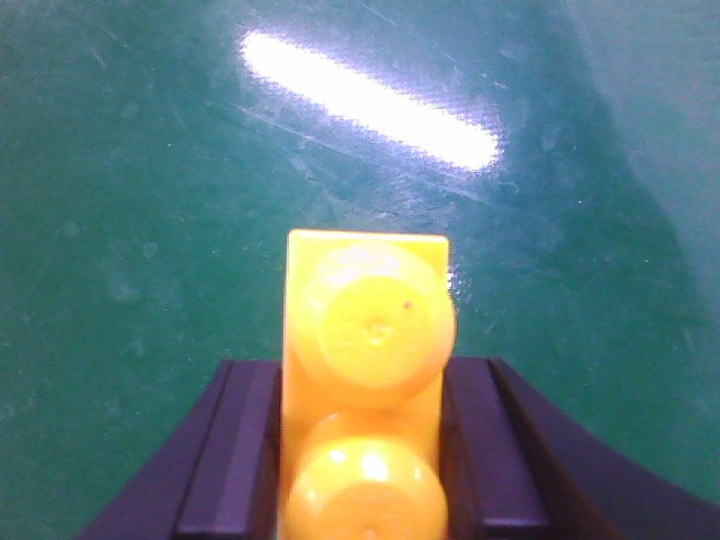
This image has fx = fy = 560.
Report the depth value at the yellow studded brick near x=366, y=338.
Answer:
90 mm
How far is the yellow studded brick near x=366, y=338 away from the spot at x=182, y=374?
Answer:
214 mm
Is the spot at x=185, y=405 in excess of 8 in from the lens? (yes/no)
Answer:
Yes
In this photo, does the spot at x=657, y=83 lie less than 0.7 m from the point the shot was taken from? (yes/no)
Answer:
Yes
